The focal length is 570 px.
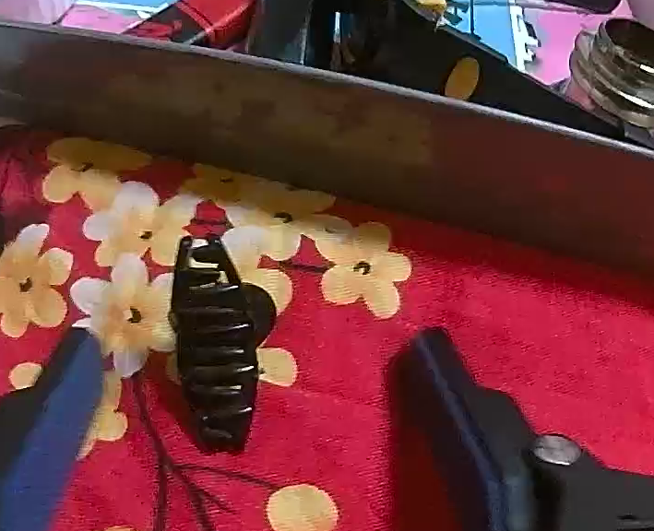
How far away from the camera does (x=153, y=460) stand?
0.341 ft

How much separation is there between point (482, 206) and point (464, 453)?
6.7 centimetres

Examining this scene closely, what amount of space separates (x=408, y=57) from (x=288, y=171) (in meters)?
0.042

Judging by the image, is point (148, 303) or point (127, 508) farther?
point (148, 303)

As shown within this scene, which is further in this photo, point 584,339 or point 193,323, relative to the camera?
point 584,339

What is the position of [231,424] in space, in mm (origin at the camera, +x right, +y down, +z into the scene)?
(-18, 31, 105)

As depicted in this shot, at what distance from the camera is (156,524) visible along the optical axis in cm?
9.5

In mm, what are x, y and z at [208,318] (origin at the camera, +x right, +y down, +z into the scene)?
(-22, 10, 103)

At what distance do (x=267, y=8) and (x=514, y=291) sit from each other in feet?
0.313

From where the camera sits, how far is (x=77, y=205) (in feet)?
0.444

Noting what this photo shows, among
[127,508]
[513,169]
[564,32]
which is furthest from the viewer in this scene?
[564,32]

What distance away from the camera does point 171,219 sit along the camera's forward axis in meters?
0.136

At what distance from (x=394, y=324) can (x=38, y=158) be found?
105 millimetres

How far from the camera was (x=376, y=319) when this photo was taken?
12.7 centimetres

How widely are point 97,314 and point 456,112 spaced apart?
0.090 metres

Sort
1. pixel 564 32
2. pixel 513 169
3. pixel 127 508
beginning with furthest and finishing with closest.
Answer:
pixel 564 32
pixel 513 169
pixel 127 508

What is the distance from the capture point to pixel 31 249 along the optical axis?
0.420 feet

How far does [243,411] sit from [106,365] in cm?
3.4

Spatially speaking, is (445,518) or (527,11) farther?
(527,11)

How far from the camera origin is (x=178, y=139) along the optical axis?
0.140 m

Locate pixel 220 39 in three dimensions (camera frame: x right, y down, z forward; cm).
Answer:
(-3.0, -6.6, 15.4)

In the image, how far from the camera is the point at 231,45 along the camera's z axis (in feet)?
0.526

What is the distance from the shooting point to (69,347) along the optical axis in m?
0.099
